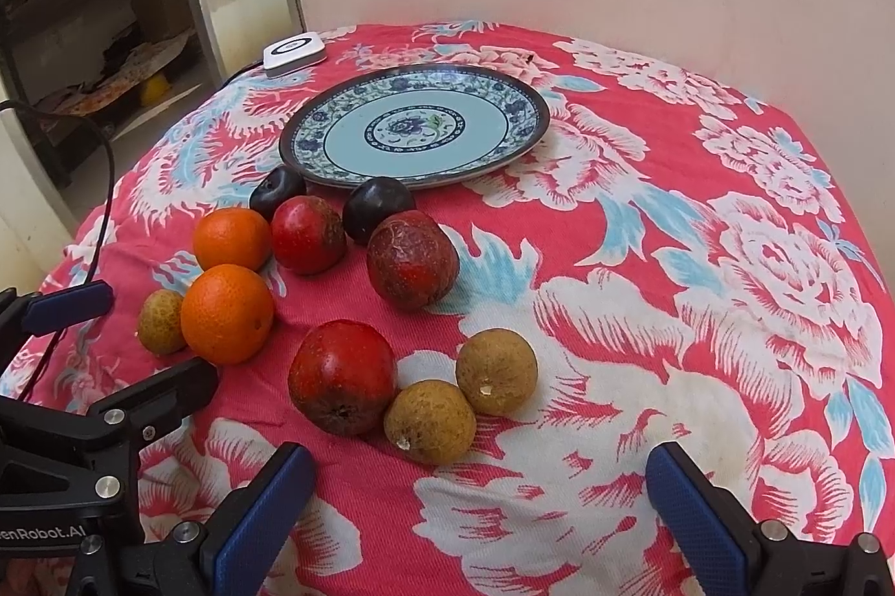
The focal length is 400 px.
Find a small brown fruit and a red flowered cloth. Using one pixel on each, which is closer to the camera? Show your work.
Small brown fruit: pixel (428, 422), depth ≈ 9.8 cm
Red flowered cloth: pixel (683, 267), depth ≈ 15.2 cm
Compare the depths: 9.8 < 15.2
Closer to the camera: small brown fruit
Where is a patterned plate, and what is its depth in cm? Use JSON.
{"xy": [417, 124], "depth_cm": 20.3}
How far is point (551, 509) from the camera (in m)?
0.10
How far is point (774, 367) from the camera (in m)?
0.13
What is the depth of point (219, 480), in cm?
10.4
